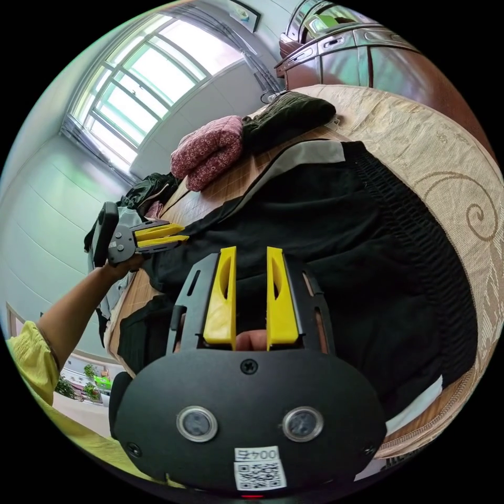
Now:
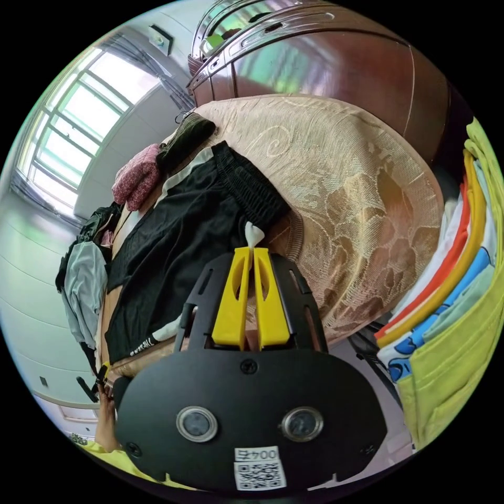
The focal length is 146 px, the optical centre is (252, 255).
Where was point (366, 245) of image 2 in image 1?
out of view
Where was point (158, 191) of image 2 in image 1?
[237, 176]
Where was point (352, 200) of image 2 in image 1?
out of view
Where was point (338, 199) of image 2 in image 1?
out of view
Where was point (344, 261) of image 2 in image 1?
out of view
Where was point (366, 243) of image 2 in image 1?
out of view
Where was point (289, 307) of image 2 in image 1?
on the gripper
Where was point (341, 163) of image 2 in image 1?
out of view
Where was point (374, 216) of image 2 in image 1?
out of view
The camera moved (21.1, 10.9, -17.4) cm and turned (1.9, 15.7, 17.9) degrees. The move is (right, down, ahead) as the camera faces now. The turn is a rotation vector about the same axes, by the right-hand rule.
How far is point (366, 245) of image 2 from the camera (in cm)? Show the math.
In image 1: out of view, so can't triangulate
Estimated depth: about 15.5 cm
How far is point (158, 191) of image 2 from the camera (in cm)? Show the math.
In image 1: (237, 176)
Lens distortion: too large to triangulate
Estimated depth: about 63.0 cm
